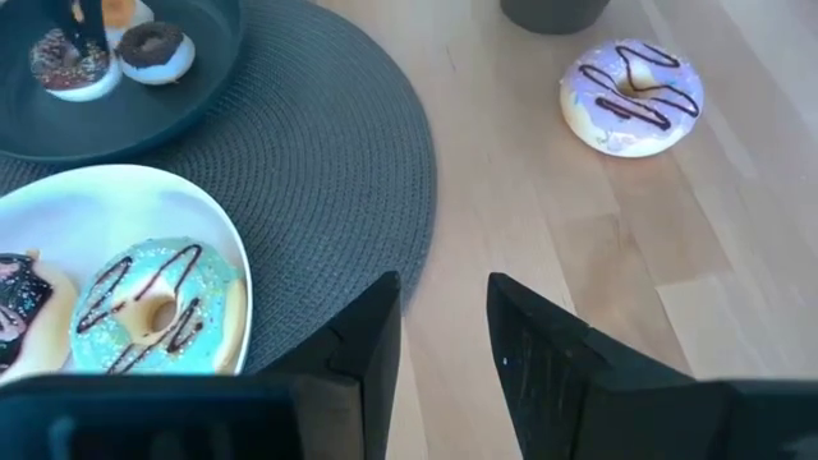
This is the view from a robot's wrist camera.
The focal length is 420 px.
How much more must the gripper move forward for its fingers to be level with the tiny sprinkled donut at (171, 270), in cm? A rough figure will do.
9 centimetres

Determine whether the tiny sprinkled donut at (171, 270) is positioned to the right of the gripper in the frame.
Nope

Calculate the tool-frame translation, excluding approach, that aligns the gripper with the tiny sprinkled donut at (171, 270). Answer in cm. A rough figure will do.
13 centimetres left, 4 centimetres down

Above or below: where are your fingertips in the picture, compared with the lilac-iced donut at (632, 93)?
Below

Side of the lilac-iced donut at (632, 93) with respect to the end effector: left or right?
Right

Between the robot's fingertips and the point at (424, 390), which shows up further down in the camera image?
The point at (424, 390)

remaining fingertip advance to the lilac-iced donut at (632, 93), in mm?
174 millimetres

